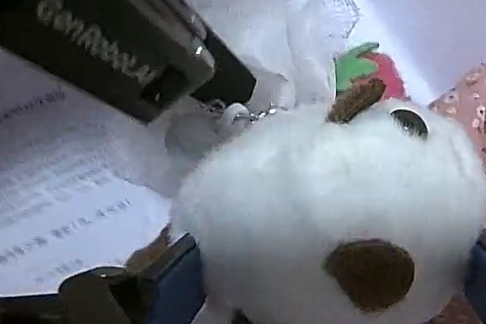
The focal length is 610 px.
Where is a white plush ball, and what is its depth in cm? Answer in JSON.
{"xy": [336, 195], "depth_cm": 12.3}
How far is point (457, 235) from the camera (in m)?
0.131
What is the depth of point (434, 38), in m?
0.282
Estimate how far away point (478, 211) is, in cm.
13.5
